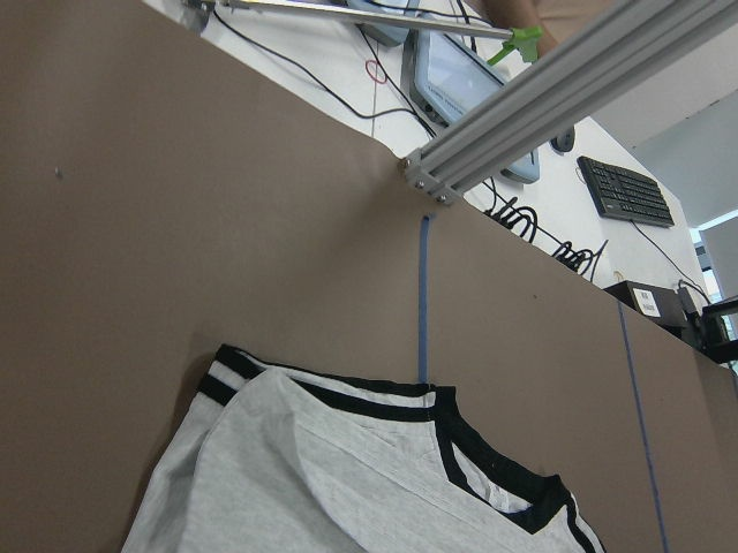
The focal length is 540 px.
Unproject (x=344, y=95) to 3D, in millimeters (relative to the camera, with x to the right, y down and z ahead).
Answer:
(-34, -249, 723)

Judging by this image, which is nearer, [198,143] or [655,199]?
[198,143]

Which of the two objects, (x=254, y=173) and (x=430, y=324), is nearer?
(x=254, y=173)

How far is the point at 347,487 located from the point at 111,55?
0.343m

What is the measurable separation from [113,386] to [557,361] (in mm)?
477

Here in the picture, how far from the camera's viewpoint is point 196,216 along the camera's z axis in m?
0.372

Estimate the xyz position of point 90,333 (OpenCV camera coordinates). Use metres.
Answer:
(-0.155, 0.030, 0.298)

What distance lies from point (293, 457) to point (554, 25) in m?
1.362

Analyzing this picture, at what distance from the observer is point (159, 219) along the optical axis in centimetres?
35.3

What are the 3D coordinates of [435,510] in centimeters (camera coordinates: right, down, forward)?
(5.0, 17.7, 40.9)

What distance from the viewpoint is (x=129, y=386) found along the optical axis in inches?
11.86

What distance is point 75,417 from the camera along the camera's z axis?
279mm

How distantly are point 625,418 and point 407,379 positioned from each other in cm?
37.5

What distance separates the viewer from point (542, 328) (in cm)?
61.7

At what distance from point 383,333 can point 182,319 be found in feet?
0.561

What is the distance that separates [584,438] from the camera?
0.589 m

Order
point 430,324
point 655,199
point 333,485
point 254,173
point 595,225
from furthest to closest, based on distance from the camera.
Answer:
point 655,199, point 595,225, point 430,324, point 254,173, point 333,485

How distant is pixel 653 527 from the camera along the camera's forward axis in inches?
24.26

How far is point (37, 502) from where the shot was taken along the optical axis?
0.255 metres

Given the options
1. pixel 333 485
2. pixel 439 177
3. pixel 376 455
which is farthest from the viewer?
pixel 439 177

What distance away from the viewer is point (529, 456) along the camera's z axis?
514mm

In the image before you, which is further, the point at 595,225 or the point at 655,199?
the point at 655,199

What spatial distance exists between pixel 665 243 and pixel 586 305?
33.34 inches
